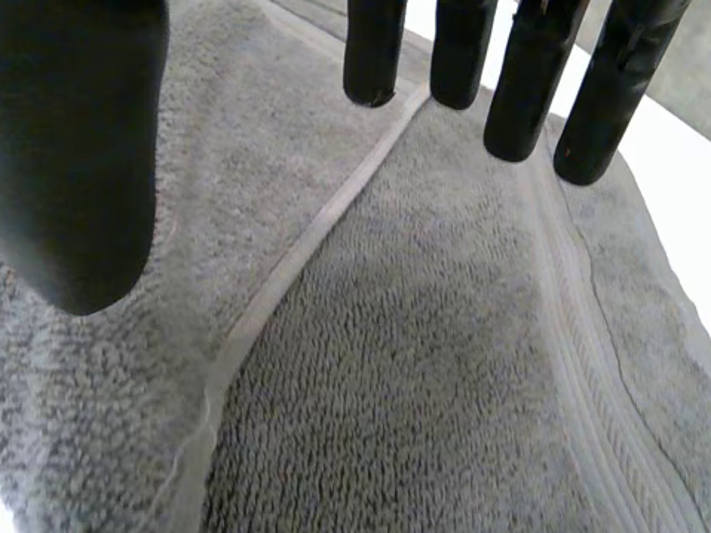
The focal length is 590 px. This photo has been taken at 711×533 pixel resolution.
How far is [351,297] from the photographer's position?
212mm

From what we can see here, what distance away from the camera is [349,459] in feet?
0.549

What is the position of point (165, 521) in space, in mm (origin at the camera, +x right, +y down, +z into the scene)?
(-44, 59, 138)

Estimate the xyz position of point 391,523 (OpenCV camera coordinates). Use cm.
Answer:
(1.0, 6.9, 16.0)

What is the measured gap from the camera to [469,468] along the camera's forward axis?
18.0 cm

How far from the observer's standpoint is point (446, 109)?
1.172 feet

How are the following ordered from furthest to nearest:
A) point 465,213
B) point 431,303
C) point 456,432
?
point 465,213 → point 431,303 → point 456,432

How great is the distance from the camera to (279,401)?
172 mm

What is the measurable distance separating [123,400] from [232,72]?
7.38 inches

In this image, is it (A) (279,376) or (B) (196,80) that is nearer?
(A) (279,376)

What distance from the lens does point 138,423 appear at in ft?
0.483

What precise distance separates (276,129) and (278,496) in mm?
168

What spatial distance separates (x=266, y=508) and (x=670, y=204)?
387 millimetres

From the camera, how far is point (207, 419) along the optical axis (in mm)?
159

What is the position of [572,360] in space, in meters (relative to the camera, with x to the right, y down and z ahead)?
(0.088, 0.038, 0.238)

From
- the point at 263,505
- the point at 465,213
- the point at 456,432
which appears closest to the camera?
the point at 263,505

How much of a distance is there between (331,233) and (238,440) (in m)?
0.097

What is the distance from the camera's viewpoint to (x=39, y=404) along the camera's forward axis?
144 millimetres

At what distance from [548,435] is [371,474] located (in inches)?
2.87

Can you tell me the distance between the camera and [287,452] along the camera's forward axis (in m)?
0.162

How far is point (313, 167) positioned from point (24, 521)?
0.173 meters

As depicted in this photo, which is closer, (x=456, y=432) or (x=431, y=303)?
(x=456, y=432)

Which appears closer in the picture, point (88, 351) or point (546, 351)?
point (88, 351)
